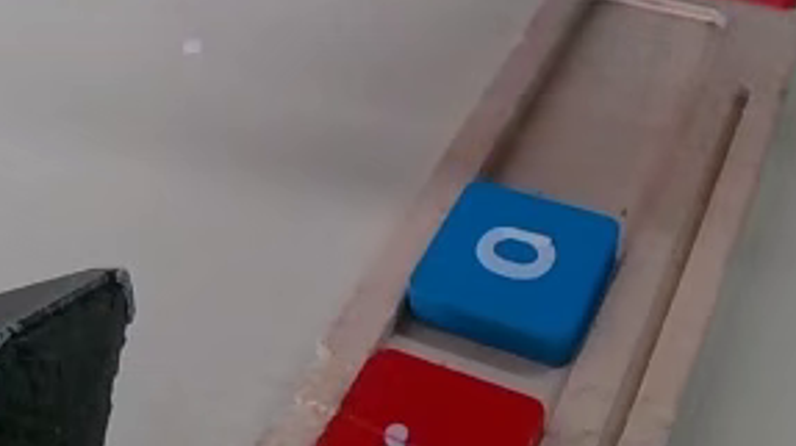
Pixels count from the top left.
Width across the blue block at (511, 270), please.
About 33 mm

Which of the blue block at (511, 270) or the wooden tray is the shorter distance from the camera?
The blue block

